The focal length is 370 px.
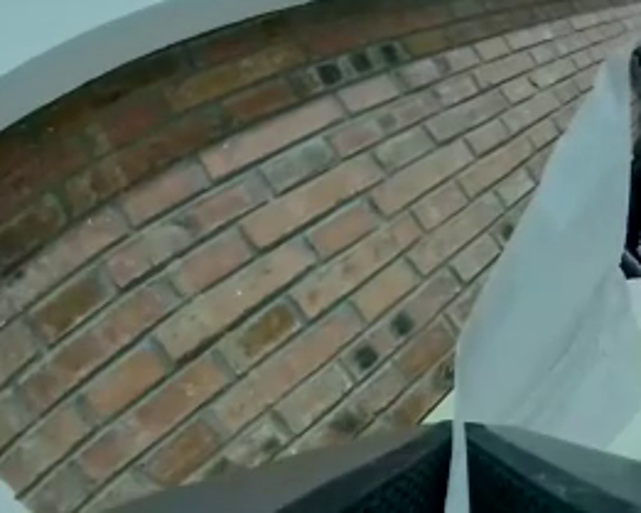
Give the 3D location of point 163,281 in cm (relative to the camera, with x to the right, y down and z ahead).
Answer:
(-20.7, 3.2, 50.3)

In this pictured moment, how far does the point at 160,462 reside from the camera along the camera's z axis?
468 mm

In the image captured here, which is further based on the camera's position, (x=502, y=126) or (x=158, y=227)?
(x=502, y=126)

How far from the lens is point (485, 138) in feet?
2.175

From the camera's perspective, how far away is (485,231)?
0.634 metres

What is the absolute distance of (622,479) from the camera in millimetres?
53

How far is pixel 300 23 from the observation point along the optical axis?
594 millimetres

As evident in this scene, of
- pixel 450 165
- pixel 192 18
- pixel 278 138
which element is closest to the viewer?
pixel 192 18

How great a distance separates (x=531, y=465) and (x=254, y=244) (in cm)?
49.1

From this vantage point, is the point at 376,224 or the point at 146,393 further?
the point at 376,224

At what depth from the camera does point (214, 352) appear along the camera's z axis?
19.91 inches

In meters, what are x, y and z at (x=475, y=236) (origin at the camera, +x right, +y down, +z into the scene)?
(0.274, -0.036, 0.625)

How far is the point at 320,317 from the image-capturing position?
21.40 inches

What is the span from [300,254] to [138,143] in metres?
0.273

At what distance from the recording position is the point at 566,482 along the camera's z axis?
0.059 meters

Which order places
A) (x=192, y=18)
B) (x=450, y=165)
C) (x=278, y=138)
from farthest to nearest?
(x=450, y=165) > (x=278, y=138) > (x=192, y=18)

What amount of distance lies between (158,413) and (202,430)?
0.198 feet

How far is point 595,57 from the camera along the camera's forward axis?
83.0cm

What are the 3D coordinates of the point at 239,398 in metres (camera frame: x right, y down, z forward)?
(-0.114, 0.189, 0.504)

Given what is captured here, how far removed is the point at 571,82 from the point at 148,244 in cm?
101.5

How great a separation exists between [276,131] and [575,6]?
1.073m

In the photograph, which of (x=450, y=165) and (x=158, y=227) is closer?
(x=158, y=227)

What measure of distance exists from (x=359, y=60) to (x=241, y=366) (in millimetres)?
530
